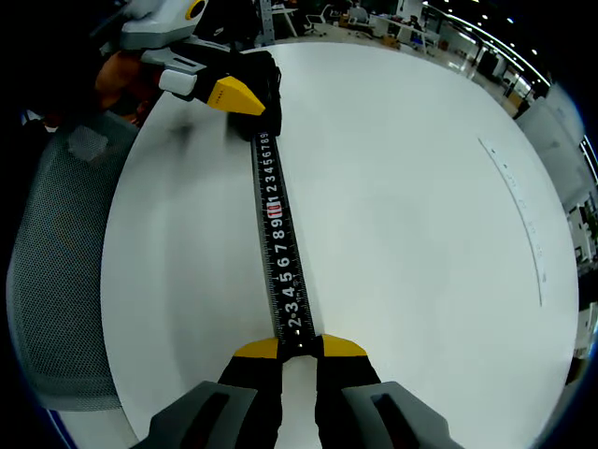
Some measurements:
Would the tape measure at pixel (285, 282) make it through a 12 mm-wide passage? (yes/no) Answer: no
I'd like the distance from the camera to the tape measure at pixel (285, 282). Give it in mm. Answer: 117 mm
